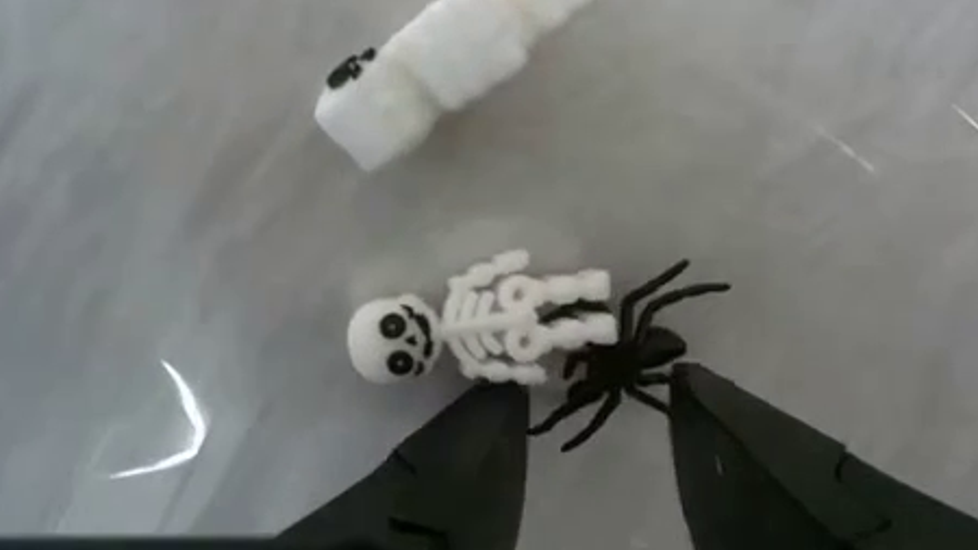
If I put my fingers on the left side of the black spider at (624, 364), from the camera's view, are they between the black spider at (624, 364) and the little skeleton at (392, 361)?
yes
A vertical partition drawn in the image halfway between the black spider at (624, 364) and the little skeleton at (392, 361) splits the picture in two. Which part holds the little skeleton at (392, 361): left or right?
left
